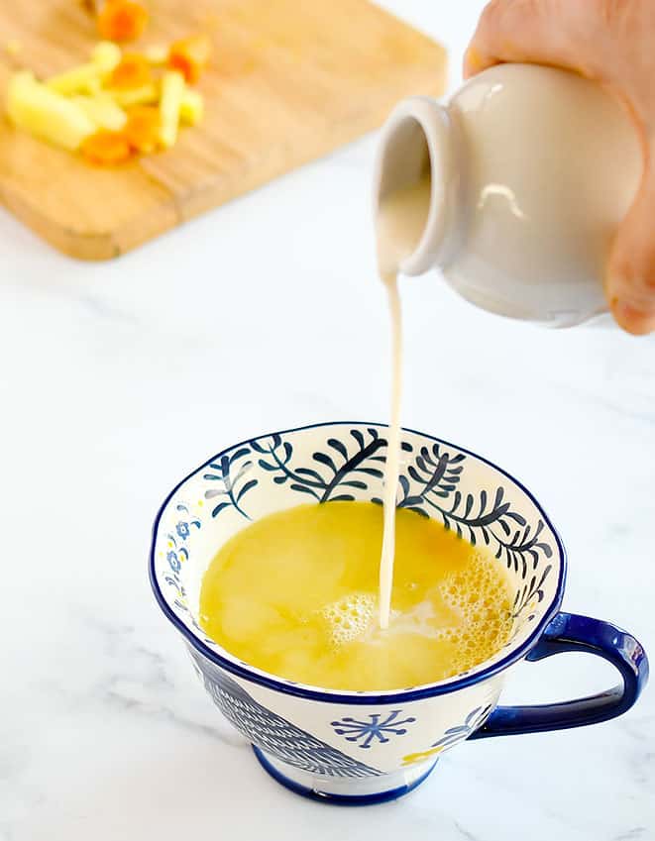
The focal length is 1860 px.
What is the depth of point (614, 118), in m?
0.453
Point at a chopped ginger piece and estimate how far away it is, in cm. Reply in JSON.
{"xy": [47, 112], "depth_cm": 81.8}
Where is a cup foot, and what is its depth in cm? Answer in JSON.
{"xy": [342, 785], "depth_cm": 52.8}
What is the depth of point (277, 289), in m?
0.759
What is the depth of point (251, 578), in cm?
54.8
